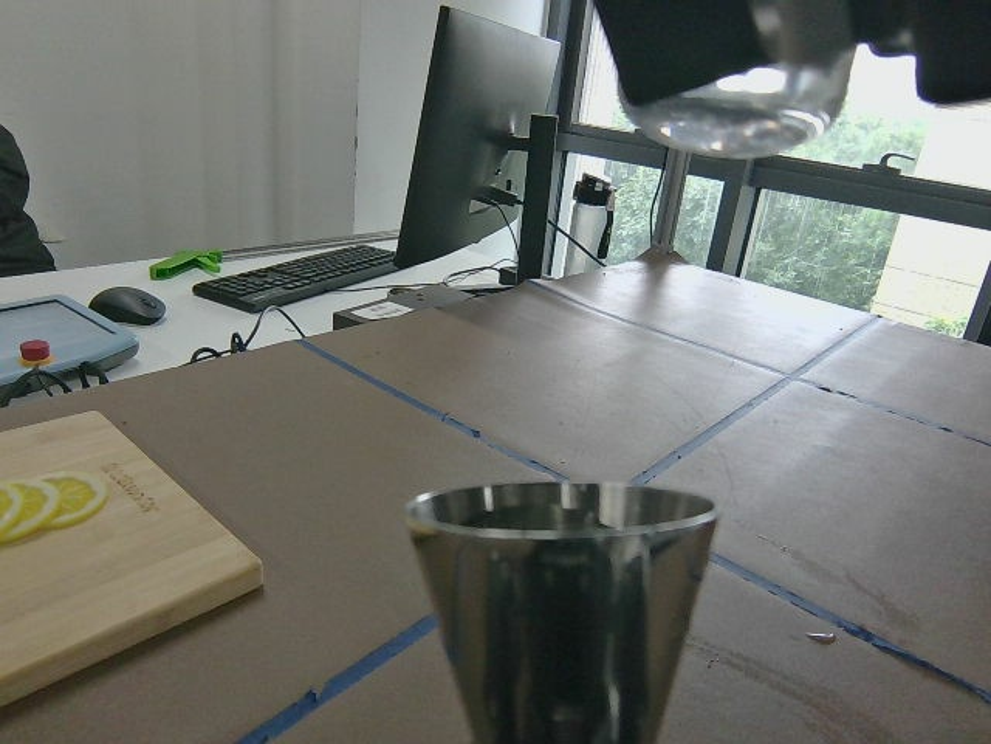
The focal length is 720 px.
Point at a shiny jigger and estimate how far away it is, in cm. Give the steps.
Position in the image: (562, 585)
Opposite edges: (438, 613), (689, 613)
Span in pixels = 689 − 438 = 251 px
True span ≈ 3.5 cm
Distance from the camera = focal length × true span / span in pixels = 720 × 3.5 / 251 = 10.0 cm
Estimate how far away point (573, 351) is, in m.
0.837
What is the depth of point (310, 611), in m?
0.405
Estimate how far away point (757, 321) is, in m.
1.026
